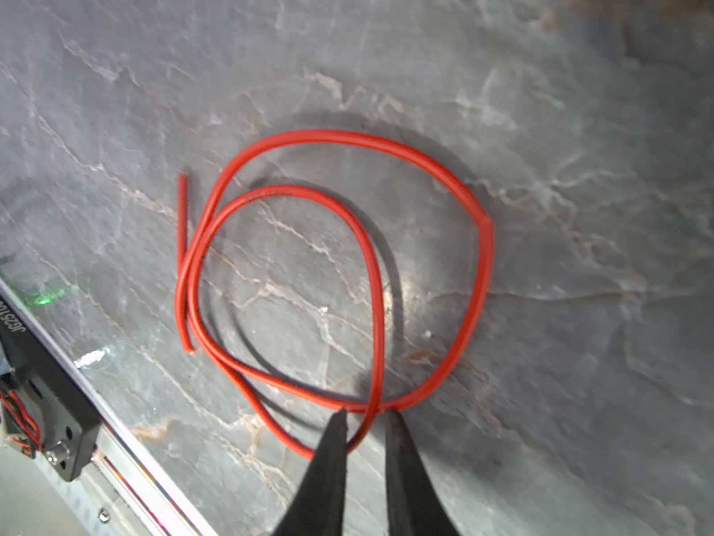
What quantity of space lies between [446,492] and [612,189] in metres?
0.094

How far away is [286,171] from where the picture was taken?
0.092 metres

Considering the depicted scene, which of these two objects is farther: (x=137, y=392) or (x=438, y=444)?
(x=137, y=392)

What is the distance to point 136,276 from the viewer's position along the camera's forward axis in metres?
0.138

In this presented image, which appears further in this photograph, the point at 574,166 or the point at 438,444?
the point at 438,444

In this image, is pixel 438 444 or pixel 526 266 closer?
pixel 526 266

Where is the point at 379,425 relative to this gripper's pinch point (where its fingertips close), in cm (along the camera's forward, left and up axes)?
(0.4, -0.6, -0.1)

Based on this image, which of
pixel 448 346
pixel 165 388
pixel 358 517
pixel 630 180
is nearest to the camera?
pixel 630 180

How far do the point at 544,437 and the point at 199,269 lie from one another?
12.0 cm

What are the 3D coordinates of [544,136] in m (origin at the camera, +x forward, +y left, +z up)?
(0.064, -0.041, 0.027)

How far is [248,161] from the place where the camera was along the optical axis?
9.6 centimetres

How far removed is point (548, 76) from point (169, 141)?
119 mm

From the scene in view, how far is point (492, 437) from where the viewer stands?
86mm

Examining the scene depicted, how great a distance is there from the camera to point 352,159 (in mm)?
83

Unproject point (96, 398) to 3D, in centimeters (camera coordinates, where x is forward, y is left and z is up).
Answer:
(18.4, 15.4, -7.2)

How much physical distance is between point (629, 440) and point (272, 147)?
11.9 centimetres

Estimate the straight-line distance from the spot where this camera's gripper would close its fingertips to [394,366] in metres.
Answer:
0.022

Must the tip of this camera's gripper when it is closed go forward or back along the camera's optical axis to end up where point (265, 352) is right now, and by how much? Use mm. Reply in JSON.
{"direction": "forward", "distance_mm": 19}

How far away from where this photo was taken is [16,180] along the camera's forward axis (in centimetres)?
16.0

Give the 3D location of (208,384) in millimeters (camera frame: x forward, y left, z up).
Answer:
(135, 65, -48)

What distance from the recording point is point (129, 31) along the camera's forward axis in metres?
0.104

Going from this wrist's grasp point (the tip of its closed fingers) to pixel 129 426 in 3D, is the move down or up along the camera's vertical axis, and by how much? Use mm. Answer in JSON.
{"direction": "down", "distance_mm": 36}

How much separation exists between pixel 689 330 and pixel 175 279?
0.523 feet

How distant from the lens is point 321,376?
0.107 metres

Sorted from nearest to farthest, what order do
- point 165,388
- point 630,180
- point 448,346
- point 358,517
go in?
1. point 630,180
2. point 448,346
3. point 358,517
4. point 165,388

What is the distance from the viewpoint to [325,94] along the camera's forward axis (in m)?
0.081

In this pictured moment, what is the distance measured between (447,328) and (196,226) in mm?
96
